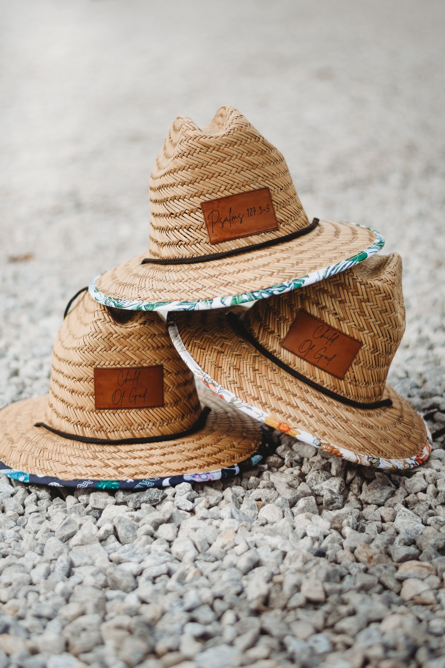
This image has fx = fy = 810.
(1) I'd like to know the width of the pinched crown at 213,180. [m] Number only.
Solution: 0.165
(2) In this picture, how far from the camera is the woven straw crown at 347,315 in m? Number only.
Solution: 0.916
(3) Check whether the width of the woven straw crown at 347,315 is under 0.4 meters. Reply YES or NO.
Solution: YES
(4) What's the z-distance of the floral print brim lining at 242,296 from the camera in m? Number only.
Solution: 0.837
(5) What would the brown rope hat band at 133,441 measure tip to tip in m? Number only.
Solution: 0.201
(6) Estimate depth: the straw hat brim at 237,272. [m] Number only.
Solution: 0.877
